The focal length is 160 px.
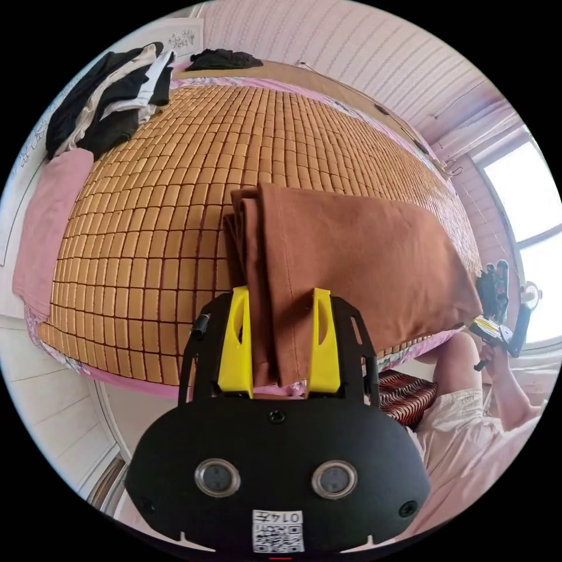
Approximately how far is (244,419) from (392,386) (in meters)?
0.644

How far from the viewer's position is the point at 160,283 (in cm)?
19.5

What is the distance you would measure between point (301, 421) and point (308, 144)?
0.493 meters

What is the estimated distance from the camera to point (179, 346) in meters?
0.190

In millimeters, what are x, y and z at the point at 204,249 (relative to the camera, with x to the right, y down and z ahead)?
(-114, -55, 218)

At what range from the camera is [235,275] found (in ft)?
0.726

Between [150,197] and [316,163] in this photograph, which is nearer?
[150,197]

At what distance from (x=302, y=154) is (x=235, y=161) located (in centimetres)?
15.9

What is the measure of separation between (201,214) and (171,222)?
50 mm

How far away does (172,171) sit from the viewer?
0.717 ft

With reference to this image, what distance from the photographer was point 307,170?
0.300 m

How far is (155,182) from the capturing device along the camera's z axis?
0.679 feet

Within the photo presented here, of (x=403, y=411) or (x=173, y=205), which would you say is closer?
(x=173, y=205)

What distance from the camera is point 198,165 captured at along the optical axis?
9.24 inches

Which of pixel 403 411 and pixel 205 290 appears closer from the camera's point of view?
pixel 205 290

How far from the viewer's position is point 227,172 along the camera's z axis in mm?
248

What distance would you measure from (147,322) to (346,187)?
461mm

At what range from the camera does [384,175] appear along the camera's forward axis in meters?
0.405

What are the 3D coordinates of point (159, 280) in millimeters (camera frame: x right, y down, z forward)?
(-174, -9, 194)

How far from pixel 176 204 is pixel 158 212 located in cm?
3.3

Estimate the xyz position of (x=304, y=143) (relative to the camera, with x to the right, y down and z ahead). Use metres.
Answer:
(0.054, -0.361, 0.319)
